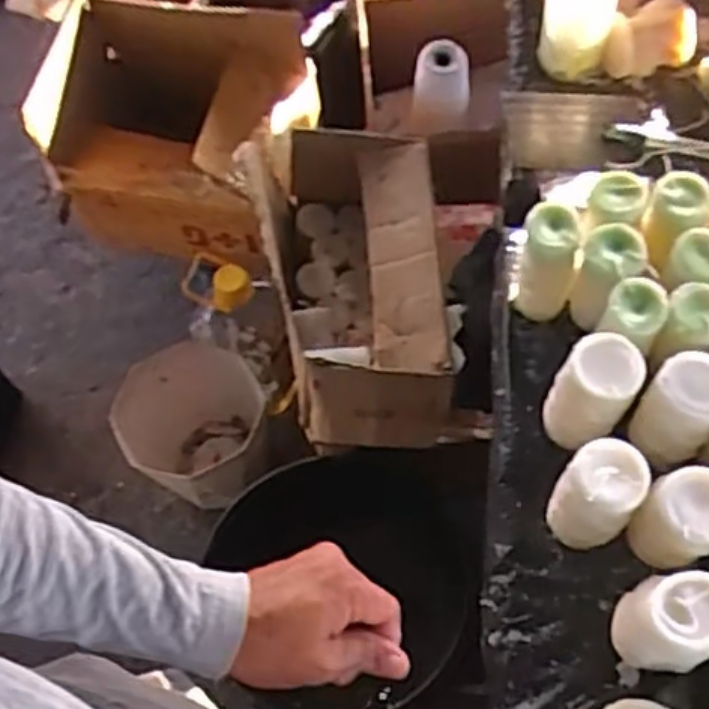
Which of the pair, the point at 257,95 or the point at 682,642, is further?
the point at 257,95

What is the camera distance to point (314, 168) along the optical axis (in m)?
1.25

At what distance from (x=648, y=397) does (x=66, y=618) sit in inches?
17.82

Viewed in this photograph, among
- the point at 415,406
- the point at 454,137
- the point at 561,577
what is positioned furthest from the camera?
the point at 454,137

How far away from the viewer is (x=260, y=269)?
1.41 meters

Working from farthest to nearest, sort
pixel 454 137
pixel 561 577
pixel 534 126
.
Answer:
1. pixel 454 137
2. pixel 534 126
3. pixel 561 577

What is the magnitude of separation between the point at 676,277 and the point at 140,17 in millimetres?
946

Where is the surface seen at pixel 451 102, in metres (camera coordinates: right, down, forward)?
(0.152, -0.381, 1.419)

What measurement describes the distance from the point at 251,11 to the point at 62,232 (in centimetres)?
56.7

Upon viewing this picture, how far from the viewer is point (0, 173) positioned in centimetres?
173.3

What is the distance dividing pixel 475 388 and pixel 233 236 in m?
0.43

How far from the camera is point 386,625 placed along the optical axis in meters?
0.53

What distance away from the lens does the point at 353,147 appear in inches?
47.08

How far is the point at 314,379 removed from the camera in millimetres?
1093

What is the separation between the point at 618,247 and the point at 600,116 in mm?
238

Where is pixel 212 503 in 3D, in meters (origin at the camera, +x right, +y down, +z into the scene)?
(-0.213, 0.229, 1.367)

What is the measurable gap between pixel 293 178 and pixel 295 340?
0.28 m

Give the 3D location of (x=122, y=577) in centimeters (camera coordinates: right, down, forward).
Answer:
(-12.6, 12.3, 49.3)

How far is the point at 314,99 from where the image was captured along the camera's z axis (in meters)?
1.44

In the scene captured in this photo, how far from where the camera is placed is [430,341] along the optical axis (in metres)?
1.09

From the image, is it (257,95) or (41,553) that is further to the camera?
(257,95)

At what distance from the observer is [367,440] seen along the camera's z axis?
1.09m

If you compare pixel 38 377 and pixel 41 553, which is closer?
pixel 41 553
